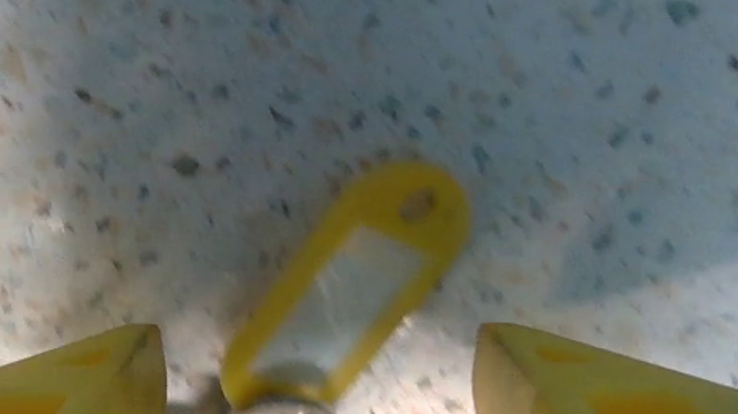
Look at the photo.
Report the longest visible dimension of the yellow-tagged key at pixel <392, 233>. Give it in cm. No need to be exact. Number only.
4
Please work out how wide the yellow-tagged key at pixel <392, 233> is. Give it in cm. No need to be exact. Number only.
2
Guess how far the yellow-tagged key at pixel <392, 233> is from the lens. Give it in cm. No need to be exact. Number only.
9
